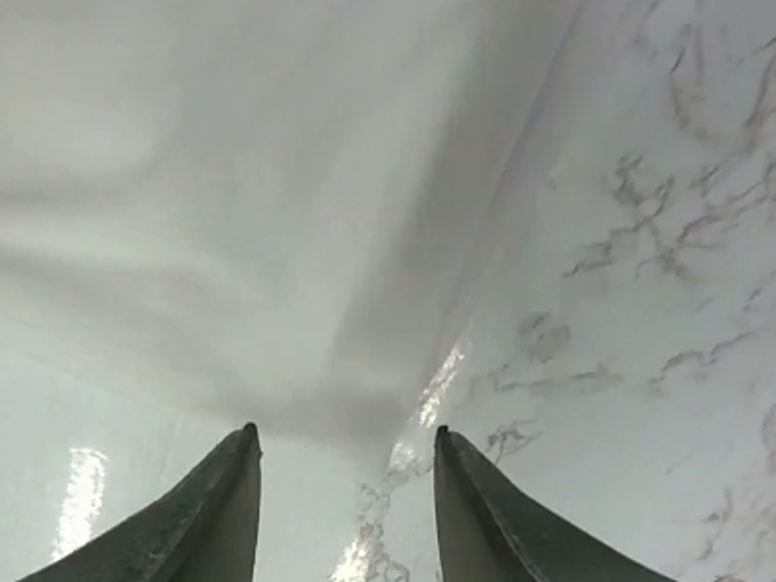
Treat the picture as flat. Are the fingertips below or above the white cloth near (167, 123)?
below
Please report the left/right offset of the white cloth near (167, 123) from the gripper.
left by 40 millimeters
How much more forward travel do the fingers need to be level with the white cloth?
around 69 millimeters
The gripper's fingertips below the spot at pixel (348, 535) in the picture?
no
